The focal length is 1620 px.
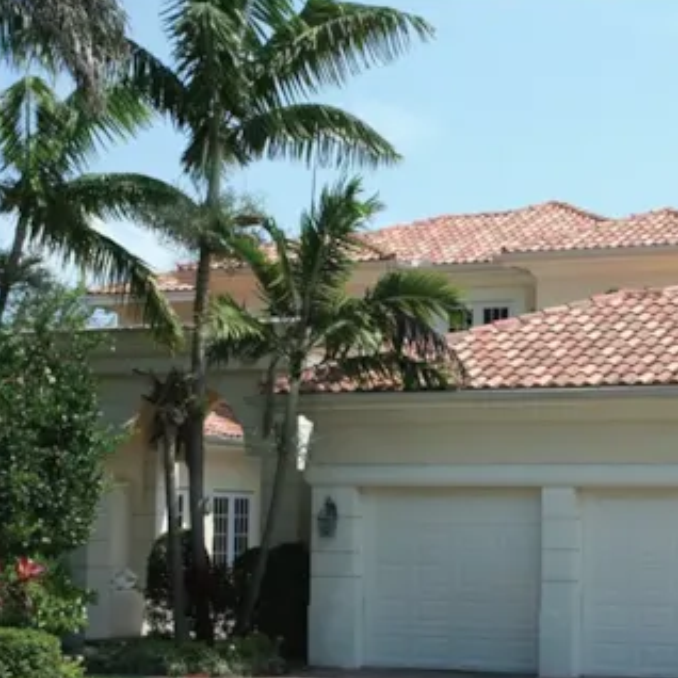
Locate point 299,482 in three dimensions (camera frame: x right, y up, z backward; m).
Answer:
(-0.57, -2.08, -23.47)

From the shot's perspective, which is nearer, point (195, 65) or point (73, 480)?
point (73, 480)

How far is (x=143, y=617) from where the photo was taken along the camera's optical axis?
2536cm

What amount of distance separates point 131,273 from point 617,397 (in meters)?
6.67

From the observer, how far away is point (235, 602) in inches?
884

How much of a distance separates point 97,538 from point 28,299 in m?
3.59

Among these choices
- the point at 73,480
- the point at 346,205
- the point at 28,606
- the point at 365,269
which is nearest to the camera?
the point at 73,480

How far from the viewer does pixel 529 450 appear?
20152 mm

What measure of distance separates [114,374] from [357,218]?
14.5 feet

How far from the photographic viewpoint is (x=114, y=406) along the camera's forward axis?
23.3m

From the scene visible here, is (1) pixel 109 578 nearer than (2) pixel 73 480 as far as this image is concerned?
No

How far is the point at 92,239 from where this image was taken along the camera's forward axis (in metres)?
21.8

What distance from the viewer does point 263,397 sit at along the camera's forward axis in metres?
21.8

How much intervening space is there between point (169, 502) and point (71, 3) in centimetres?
710

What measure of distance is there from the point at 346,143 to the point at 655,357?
16.5ft

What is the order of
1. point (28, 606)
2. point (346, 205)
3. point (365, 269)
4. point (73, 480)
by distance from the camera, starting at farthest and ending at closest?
point (365, 269) > point (346, 205) > point (28, 606) > point (73, 480)

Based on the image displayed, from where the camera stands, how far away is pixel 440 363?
811 inches

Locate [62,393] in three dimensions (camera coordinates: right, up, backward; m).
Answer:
(-2.34, -0.47, -13.99)

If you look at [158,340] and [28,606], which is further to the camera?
[158,340]

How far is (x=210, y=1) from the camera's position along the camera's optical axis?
2095 cm

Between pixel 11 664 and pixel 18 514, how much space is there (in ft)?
11.6

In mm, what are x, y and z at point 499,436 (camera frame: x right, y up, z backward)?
(2024, -1220, -20342)

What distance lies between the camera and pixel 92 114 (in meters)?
18.8
